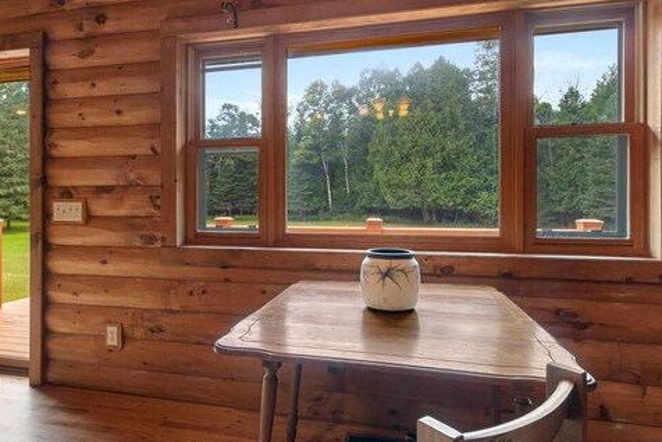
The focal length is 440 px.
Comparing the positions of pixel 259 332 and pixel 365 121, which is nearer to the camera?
pixel 259 332

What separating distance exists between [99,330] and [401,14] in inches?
88.9

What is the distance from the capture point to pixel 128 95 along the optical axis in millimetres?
2276

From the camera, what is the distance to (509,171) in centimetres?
203

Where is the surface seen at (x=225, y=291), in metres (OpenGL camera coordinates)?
(-0.53, -0.35, -2.21)

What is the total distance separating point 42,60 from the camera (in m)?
2.33

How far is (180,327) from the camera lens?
2269 mm

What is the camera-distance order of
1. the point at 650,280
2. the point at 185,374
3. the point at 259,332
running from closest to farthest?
1. the point at 259,332
2. the point at 650,280
3. the point at 185,374

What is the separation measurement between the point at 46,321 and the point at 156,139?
48.4 inches

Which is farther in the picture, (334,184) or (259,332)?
(334,184)

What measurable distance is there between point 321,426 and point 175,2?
7.30 feet

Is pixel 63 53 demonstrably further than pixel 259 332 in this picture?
Yes

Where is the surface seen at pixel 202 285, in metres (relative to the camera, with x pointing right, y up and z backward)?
(-0.66, -0.33, -2.23)

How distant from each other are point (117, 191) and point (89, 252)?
38 cm

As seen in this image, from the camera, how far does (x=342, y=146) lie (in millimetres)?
2222

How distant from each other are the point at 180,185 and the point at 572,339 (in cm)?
196

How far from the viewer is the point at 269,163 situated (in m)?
2.24

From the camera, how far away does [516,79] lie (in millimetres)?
2001

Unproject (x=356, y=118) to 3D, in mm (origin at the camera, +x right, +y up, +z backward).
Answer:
(124, 514, -2199)

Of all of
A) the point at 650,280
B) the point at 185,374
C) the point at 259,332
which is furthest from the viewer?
the point at 185,374

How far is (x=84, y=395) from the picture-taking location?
2.34 meters

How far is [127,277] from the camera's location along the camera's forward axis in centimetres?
234

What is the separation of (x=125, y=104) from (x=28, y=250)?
1.10 meters
